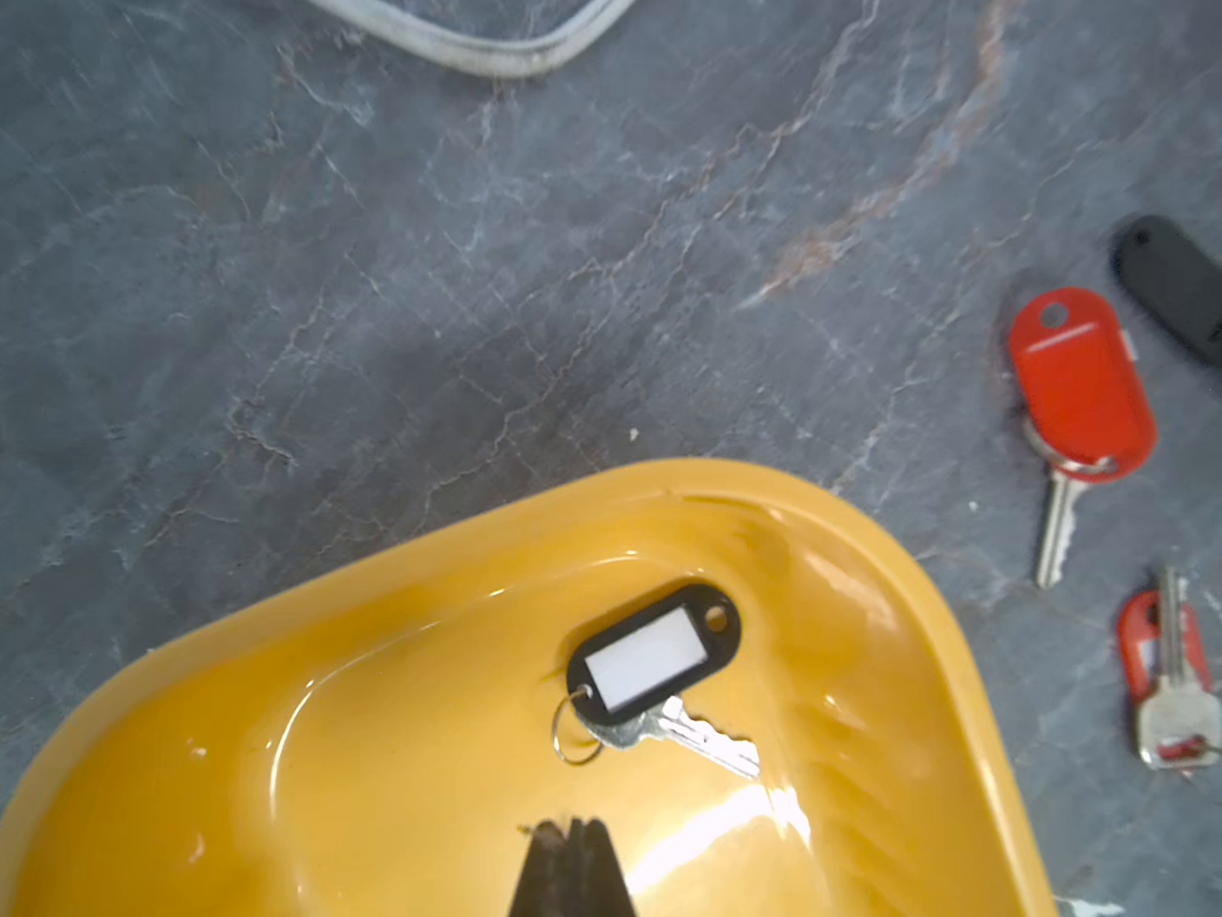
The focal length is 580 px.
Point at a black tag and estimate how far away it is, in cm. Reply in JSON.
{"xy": [655, 653], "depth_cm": 15.0}
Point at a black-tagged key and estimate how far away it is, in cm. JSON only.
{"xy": [1199, 302], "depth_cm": 16.4}
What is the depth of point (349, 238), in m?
0.152
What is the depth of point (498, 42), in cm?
15.2
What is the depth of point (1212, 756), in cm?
16.5
